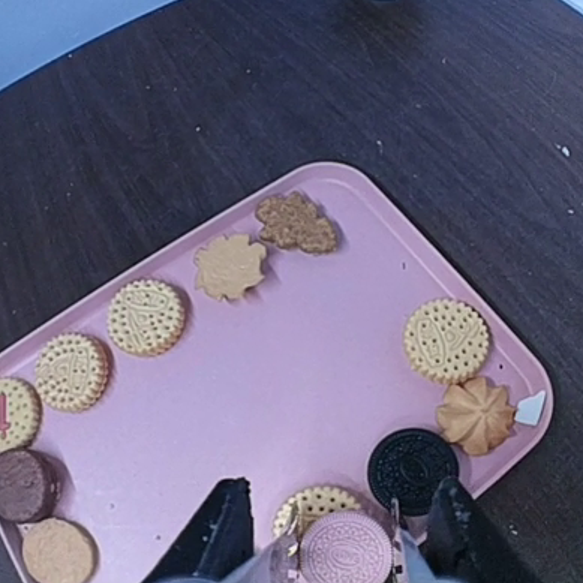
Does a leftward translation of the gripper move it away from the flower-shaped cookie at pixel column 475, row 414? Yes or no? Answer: yes
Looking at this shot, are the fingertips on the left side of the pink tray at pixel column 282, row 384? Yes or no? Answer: no
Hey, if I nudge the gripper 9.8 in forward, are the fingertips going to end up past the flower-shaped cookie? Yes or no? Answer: yes
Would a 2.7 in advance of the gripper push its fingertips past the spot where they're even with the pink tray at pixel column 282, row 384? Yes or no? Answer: no
